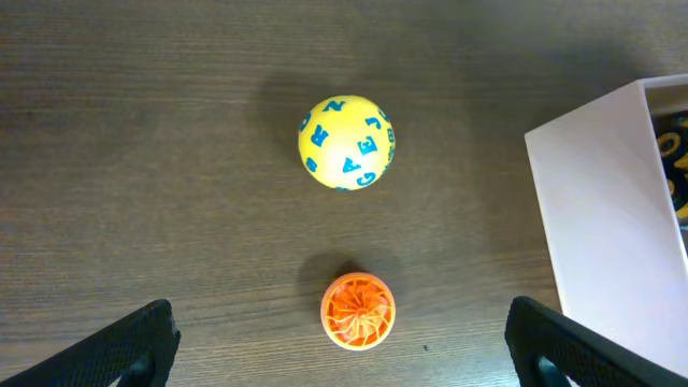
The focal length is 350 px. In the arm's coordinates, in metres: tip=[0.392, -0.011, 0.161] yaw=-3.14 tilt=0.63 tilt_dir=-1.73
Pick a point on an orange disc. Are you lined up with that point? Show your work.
Orange disc: pixel (357, 306)
Going straight down, the gripper lands at: (317, 277)
Gap right in the picture ≈ 0.027 m
Gap up in the picture ≈ -0.018 m
Picture right, in the arm's axes = (cos(yaw), sin(yaw)) = (cos(-3.14), sin(-3.14)) = (-1.000, -0.002)
Picture up, in the arm's axes = (-sin(yaw), cos(yaw)) = (0.002, -1.000)
Move = gap right · picture right + gap up · picture up = 0.027 · (-1.000, -0.002) + (-0.018) · (0.002, -1.000) = (-0.027, 0.018) m
Target = tip + move = (0.392, -0.011) + (-0.027, 0.018) = (0.365, 0.007) m
Length of the move = √((-0.027)² + 0.018²) = 0.032 m
Lined up (within 0.02 m)? 0.032 ≥ 0.02, so no
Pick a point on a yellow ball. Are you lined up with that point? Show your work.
Yellow ball: pixel (347, 144)
Going straight down, the gripper lands at: (317, 277)
Gap right in the picture ≈ 0.014 m
Gap up in the picture ≈ 0.084 m
Picture right, in the arm's axes = (cos(yaw), sin(yaw)) = (cos(-3.14), sin(-3.14)) = (-1.000, -0.002)
Picture up, in the arm's axes = (-sin(yaw), cos(yaw)) = (0.002, -1.000)
Move = gap right · picture right + gap up · picture up = 0.014 · (-1.000, -0.002) + 0.084 · (0.002, -1.000) = (-0.014, -0.084) m
Target = tip + move = (0.392, -0.011) + (-0.014, -0.084) = (0.378, -0.095) m
Length of the move = √((-0.014)² + (-0.084)²) = 0.085 m
Lined up (within 0.02 m)? 0.085 ≥ 0.02, so no
